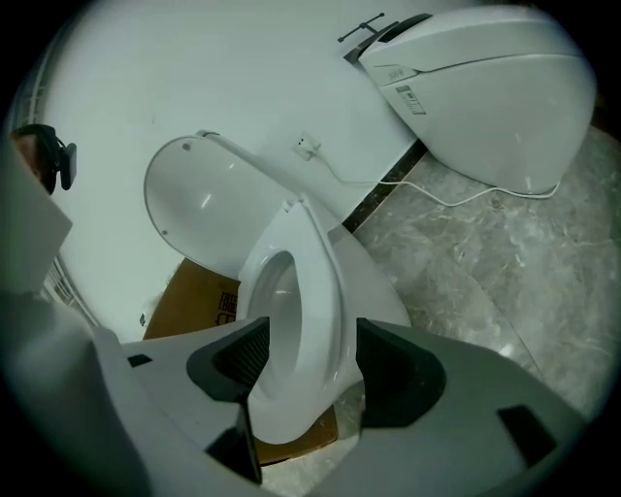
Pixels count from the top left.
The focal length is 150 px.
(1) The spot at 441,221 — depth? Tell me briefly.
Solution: Approximately 39.4 centimetres.
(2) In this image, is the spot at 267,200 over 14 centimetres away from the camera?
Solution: yes
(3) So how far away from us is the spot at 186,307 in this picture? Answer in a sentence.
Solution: The camera is 36.9 centimetres from the spot at 186,307.
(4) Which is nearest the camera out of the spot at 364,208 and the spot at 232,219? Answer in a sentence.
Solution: The spot at 232,219 is closest.
